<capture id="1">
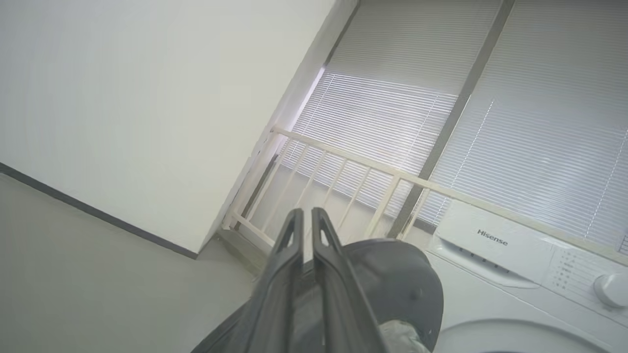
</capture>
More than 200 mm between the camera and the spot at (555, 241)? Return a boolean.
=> true
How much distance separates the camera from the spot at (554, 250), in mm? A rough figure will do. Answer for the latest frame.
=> 430
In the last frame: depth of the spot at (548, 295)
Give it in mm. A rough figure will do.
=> 408
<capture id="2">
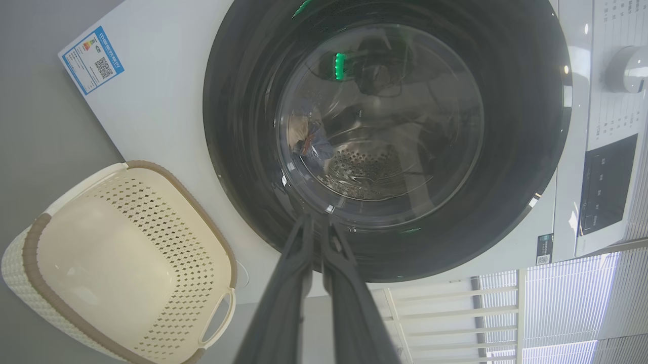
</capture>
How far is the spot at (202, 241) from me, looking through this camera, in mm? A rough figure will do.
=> 467
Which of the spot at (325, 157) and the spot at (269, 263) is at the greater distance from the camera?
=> spot at (269, 263)
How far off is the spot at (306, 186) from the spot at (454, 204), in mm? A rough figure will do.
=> 242
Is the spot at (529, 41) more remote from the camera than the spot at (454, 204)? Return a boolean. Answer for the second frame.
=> false
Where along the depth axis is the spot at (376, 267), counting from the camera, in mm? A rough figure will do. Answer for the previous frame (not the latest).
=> 238
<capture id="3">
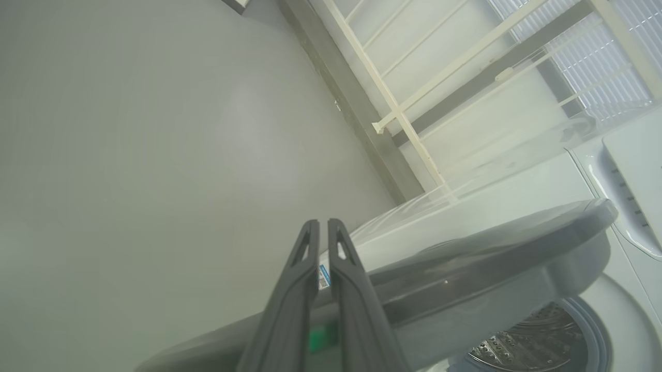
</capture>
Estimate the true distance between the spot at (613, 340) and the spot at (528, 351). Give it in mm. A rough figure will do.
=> 135
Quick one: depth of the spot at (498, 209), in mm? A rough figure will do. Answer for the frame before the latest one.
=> 358
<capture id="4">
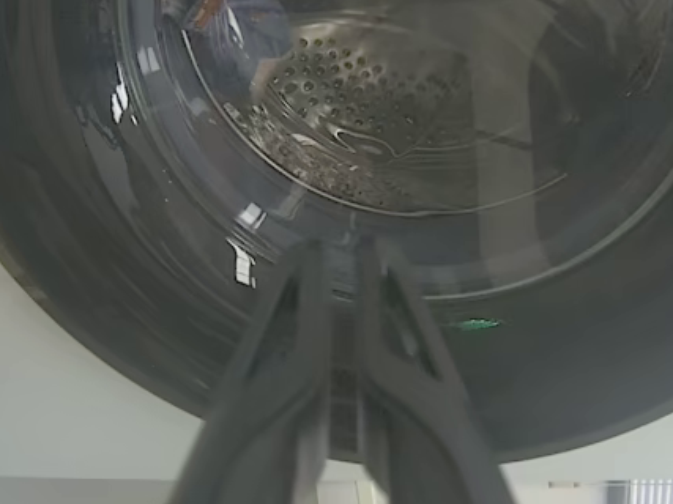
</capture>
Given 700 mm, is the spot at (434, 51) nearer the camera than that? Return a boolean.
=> true
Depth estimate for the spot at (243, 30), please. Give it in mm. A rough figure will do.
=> 395
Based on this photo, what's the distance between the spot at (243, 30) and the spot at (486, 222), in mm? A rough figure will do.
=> 166
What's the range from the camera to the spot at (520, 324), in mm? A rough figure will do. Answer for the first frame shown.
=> 413
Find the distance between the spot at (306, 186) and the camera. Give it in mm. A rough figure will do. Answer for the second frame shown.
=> 436
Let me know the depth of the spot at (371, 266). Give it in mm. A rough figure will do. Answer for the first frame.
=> 238
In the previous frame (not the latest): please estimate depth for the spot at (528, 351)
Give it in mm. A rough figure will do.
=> 476
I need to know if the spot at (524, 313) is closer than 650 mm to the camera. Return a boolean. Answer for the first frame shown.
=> true
